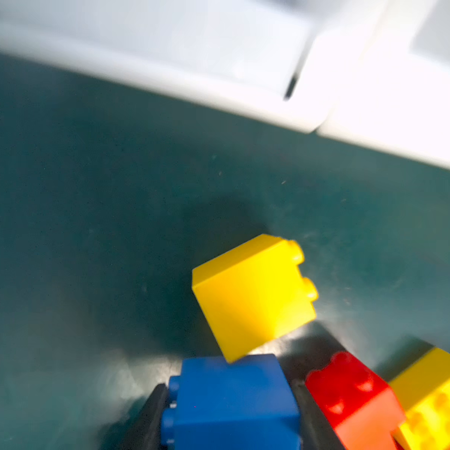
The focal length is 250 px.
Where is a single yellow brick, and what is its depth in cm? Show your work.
Location: (254, 296)
Endpoints: (206, 318), (299, 271)
Apparent span = √((299 - 206)² + (318 - 271)²) = 104 px
Real span ≈ 3.9 cm
Depth = focal length × real span / apparent span = 250 × 3.9 / 104 = 9.4 cm
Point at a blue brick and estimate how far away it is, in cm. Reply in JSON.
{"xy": [234, 385], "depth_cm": 8.6}
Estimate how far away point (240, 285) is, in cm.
9.4
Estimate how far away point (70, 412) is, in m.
0.119
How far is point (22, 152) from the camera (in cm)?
10.4
